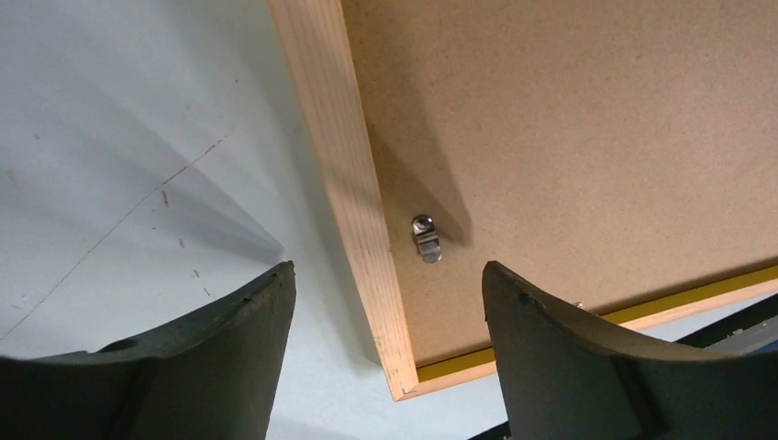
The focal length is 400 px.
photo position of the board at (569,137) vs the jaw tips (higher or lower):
higher
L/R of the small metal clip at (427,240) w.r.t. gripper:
right
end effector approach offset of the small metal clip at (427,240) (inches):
0.5
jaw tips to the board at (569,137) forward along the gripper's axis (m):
0.030
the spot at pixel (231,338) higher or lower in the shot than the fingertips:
lower
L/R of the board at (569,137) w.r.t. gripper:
right
